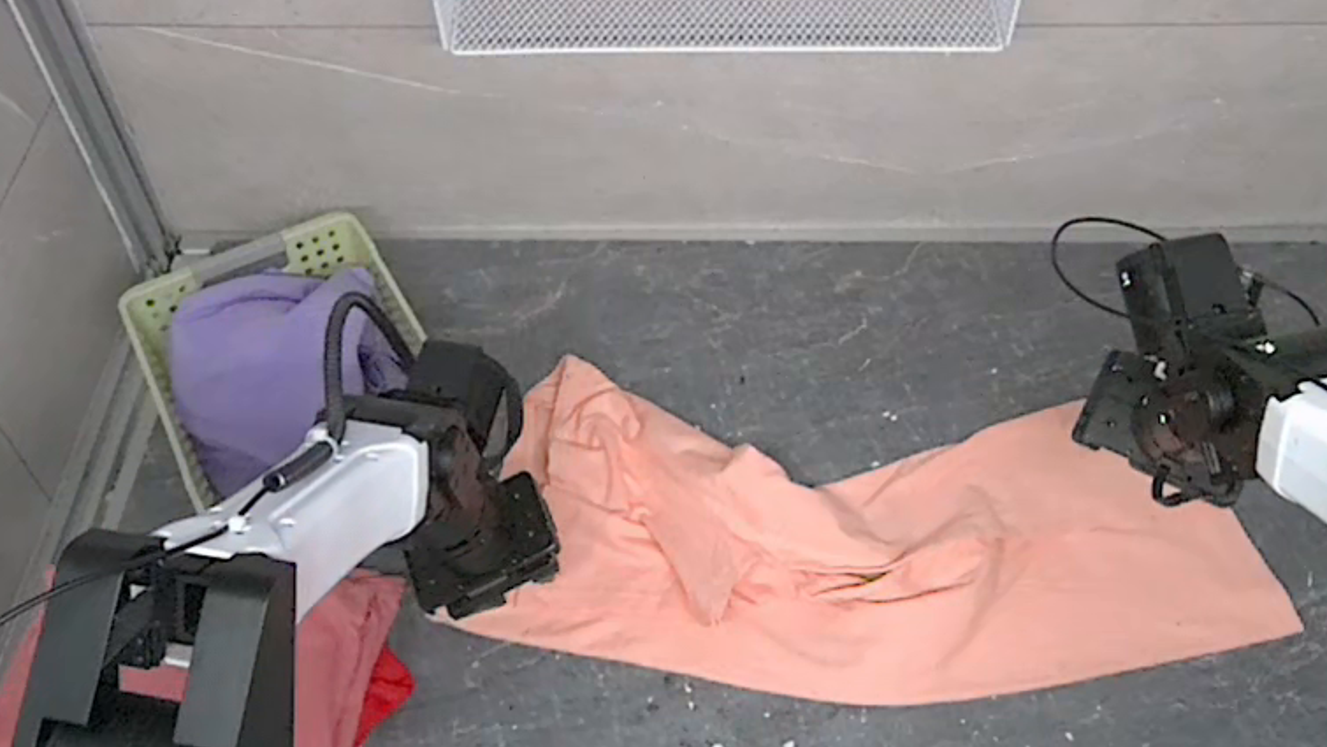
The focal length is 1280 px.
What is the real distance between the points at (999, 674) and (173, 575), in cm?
62.4
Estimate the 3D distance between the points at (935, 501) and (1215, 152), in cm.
44.9
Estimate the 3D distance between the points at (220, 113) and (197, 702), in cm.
79.2
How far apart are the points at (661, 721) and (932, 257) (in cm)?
52.9
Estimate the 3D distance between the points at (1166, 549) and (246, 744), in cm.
75.2
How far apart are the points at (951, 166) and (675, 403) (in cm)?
35.3
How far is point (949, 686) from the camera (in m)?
0.939
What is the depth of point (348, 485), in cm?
62.9
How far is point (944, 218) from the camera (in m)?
1.266
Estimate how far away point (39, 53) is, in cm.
105.9
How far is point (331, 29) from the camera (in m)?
1.074
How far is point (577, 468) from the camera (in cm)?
103.9
